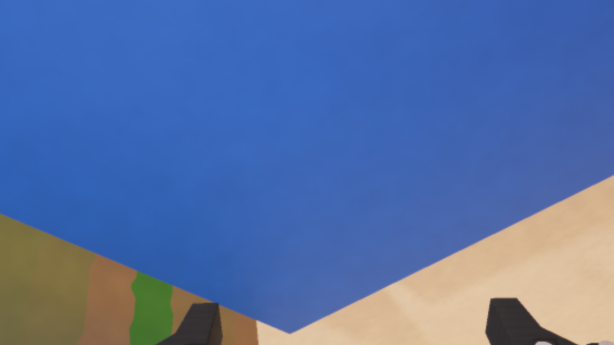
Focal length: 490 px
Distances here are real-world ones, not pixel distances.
The spot at x=242, y=276 and the spot at x=161, y=168 are 246 mm apart.
From the viewpoint of this photo, the spot at x=66, y=193 is 522 mm away.
The distance from the camera to the spot at x=142, y=170 comes out to 515 mm.
The spot at x=35, y=8 has a depth from the camera of 372 mm.
The estimated depth of the spot at x=161, y=168 from the camera is 517 mm.
The vector from the spot at x=191, y=92 to the spot at x=142, y=170 has a length of 117 mm.
